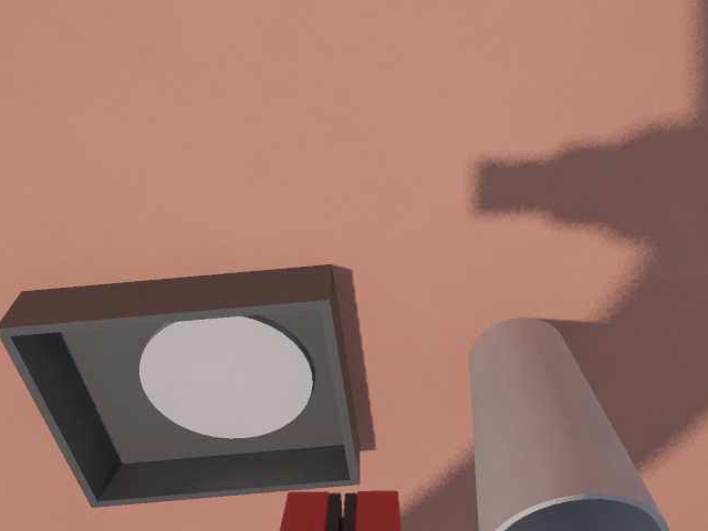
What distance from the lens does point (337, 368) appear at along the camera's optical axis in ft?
1.023

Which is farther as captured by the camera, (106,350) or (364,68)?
(106,350)

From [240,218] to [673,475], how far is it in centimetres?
30.7

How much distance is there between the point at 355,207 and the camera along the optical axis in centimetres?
29.5

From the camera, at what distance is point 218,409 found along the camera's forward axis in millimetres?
356

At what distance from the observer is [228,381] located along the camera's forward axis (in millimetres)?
345

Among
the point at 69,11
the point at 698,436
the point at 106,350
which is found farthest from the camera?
the point at 698,436

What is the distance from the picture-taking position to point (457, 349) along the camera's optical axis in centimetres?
34.1

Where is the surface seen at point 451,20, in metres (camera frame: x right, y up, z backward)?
(0.037, 0.093, -0.249)

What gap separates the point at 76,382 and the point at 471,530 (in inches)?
10.22

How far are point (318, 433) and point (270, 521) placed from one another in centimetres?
9.1

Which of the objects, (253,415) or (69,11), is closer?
(69,11)

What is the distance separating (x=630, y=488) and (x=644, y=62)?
16.4 cm

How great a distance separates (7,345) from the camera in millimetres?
304

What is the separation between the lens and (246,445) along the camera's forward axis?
0.378m

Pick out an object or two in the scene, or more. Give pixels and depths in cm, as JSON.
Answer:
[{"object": "cup", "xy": [547, 440], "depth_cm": 25.5}, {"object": "tray", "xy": [128, 426], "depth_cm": 36.9}, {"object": "coaster", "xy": [227, 375], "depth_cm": 34.2}]

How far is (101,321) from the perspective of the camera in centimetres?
29.6

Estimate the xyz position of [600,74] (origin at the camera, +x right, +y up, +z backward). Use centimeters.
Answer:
(9.9, 7.7, -26.0)
